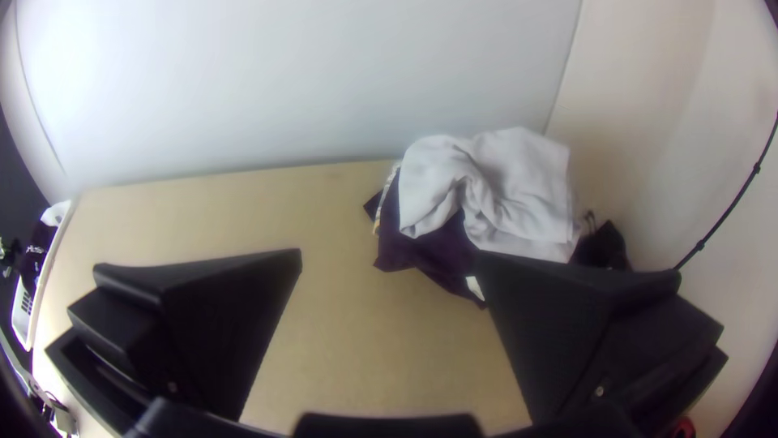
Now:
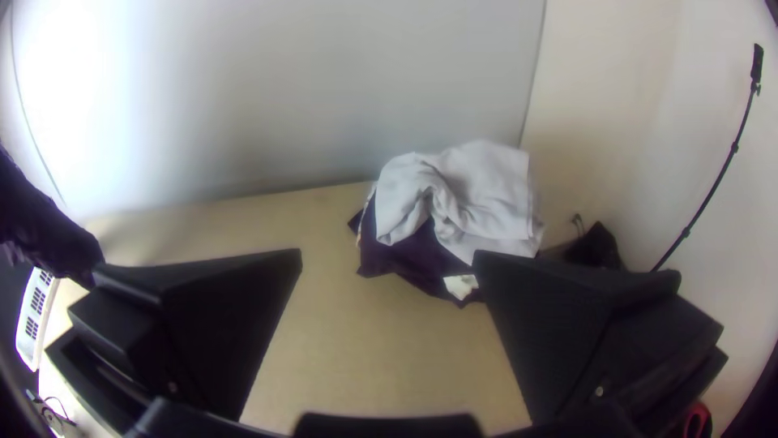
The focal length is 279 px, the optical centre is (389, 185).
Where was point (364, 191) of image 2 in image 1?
[383, 171]
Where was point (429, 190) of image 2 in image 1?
[464, 179]
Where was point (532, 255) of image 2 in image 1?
[565, 260]
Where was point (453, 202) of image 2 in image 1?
[489, 195]
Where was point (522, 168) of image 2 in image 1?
[561, 163]
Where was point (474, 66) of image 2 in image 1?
[506, 48]
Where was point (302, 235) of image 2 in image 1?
[312, 219]
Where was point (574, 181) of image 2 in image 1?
[592, 176]
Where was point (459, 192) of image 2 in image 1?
[494, 184]
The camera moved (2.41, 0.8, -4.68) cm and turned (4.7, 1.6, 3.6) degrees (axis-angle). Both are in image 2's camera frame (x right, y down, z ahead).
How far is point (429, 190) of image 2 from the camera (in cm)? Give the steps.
Same point in image 1: (464, 179)
Lens distortion: small
Without the rotation = (464, 179) rotated by (-4.7, -1.6, -3.6) degrees = (456, 197)
Disparity in x = 456 - 429 = 27 px
Pixels from centre = 456 - 389 = 67 px
Depth = (focal length * move right - pixels from centre * move ahead) / disparity = (279 * 2.41 - 67 * (-4.68)) / 27 = (672.39 - (-313.56)) / 27 = 985.95 / 27 = 36.5 cm
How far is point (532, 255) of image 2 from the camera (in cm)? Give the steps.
Same point in image 1: (565, 260)
Lens distortion: too large to triangulate
Depth ~ 32.0 cm
